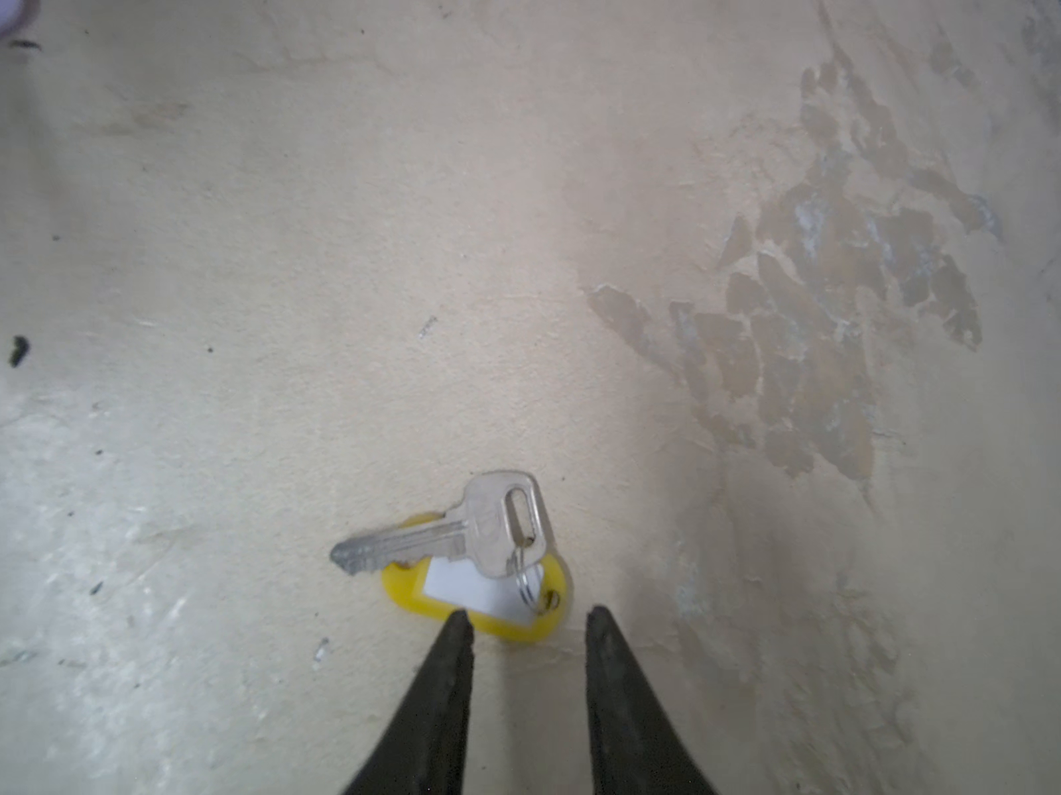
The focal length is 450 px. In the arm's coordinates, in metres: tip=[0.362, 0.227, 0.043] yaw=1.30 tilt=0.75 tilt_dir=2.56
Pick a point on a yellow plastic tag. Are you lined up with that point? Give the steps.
Yellow plastic tag: at (406, 593)
Going straight down, the gripper lands at: (501, 621)
Error right in the image ≈ -0.024 m
Error up in the image ≈ 0.008 m
Image right, in the arm's axes = (cos(yaw), sin(yaw)) = (cos(1.30), sin(1.30)) = (0.267, 0.964)
Image up, in the arm's axes = (-sin(yaw), cos(yaw)) = (-0.964, 0.267)
Move = error right × image right + error up × image up = -0.024 × (0.267, 0.964) + 0.008 × (-0.964, 0.267) = (-0.014, -0.021) m
New position = tip + move = (0.362, 0.227) + (-0.014, -0.021) = (0.348, 0.206) m
Length of the move = √((-0.014)² + (-0.021)²) = 0.025 m
Lined up (within 0.02 m)? 0.025 ≥ 0.02, so no
